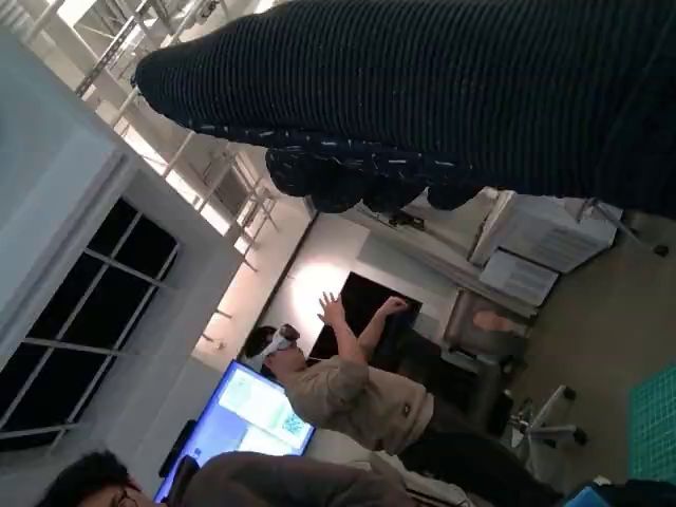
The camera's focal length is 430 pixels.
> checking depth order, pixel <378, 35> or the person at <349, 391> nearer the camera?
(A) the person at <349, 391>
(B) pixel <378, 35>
B
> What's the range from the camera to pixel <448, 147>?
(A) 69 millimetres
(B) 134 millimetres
A
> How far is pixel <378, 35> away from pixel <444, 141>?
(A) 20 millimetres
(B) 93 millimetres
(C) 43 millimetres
A
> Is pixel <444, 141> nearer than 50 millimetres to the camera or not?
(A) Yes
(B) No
B
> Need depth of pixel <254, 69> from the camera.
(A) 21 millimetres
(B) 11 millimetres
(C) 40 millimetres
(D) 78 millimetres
D
